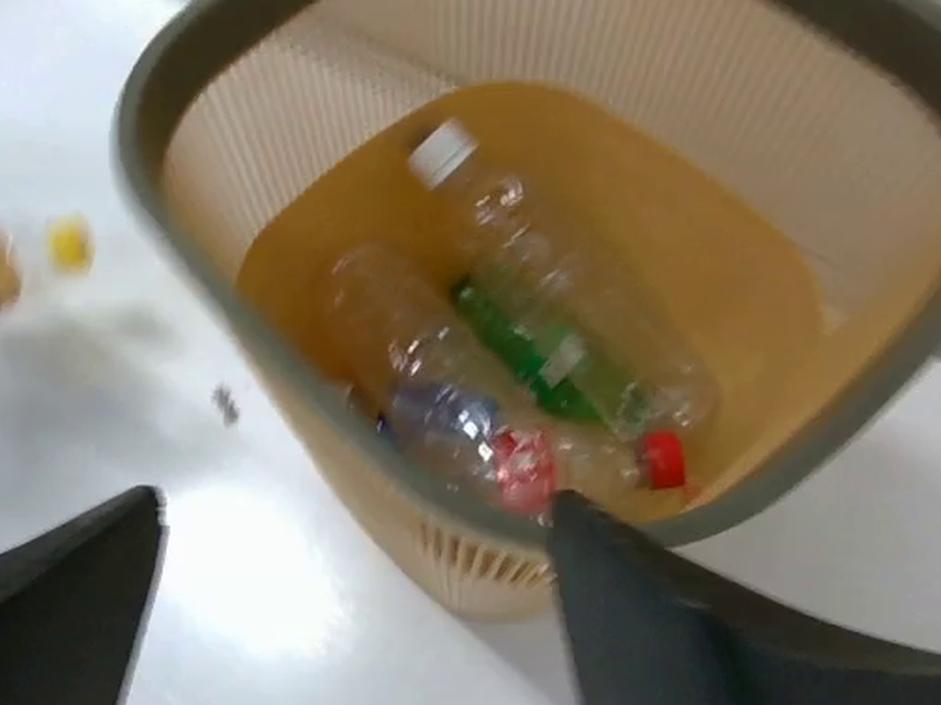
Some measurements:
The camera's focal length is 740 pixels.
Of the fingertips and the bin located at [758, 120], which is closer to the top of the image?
The bin located at [758, 120].
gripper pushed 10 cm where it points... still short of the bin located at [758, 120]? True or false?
True.
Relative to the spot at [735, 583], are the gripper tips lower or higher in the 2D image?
Higher.
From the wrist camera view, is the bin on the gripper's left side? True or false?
False.
